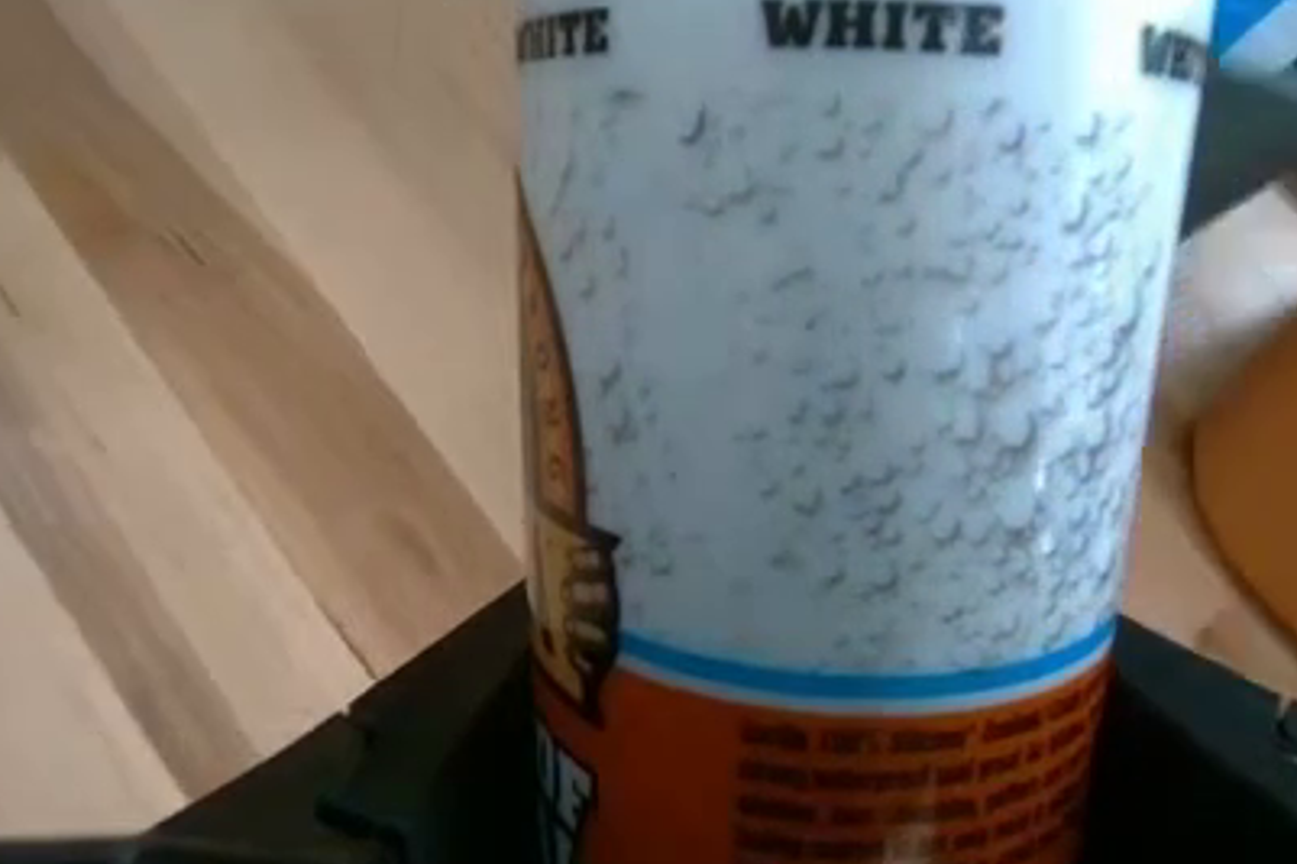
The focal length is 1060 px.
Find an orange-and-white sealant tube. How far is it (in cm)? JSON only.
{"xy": [858, 50], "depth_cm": 5.1}
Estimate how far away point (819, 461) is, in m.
0.056
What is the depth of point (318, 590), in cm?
25.0
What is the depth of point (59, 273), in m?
0.265
